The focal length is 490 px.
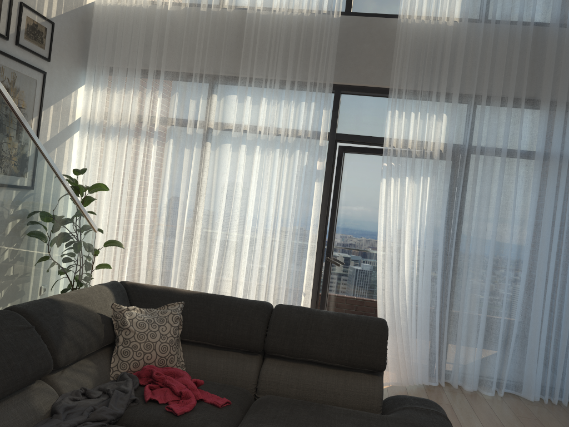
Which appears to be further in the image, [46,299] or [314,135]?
[314,135]

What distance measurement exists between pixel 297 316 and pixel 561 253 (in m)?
2.50

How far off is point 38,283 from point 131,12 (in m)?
2.99

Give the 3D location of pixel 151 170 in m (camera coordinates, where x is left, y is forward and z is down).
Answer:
(1.21, 4.47, -0.39)

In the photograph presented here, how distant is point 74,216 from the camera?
2.76 m

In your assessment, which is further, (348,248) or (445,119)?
(348,248)

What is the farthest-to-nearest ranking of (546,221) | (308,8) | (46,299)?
(308,8)
(546,221)
(46,299)

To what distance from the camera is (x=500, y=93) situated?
4.02 m

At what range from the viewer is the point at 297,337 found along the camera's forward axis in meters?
2.63

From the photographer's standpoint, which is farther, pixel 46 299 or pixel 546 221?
pixel 546 221

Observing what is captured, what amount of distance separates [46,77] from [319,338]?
3.23 meters

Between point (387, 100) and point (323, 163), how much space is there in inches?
34.1

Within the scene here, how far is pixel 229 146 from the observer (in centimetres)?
451

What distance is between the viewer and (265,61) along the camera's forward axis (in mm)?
4355

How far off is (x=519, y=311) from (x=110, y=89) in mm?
4037

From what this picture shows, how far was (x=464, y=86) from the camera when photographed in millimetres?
4068

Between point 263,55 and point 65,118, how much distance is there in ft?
6.16

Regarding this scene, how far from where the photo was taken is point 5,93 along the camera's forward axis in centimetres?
213

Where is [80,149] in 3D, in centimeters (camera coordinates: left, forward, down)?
(189, 456, -59)

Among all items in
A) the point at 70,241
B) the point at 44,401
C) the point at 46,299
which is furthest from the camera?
the point at 70,241

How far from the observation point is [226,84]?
4509 millimetres

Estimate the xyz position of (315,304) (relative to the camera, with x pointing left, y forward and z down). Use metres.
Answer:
(-0.28, 4.47, 0.82)

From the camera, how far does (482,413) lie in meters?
3.59
